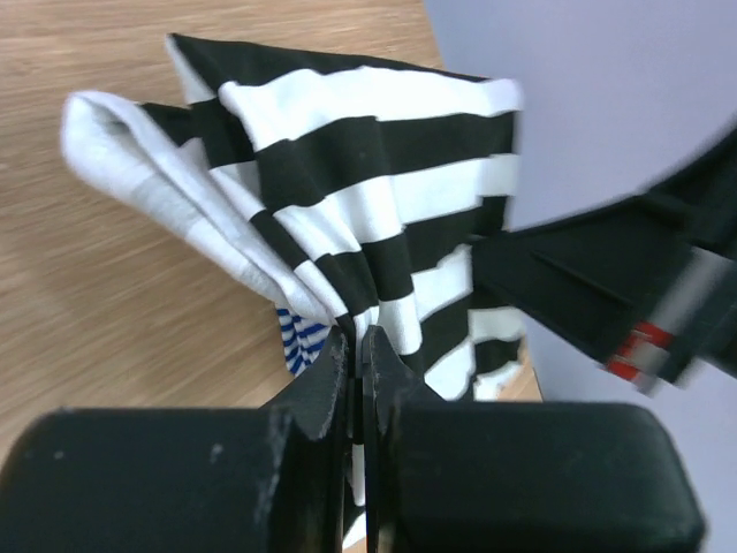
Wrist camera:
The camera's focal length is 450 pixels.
Prompt: how far behind the surface at <66, 244>, depth-wise, is the surface at <173, 81>? Answer in a sentence.
Response: Along the depth axis, the surface at <173, 81> lies beyond the surface at <66, 244> by 3.5 cm.

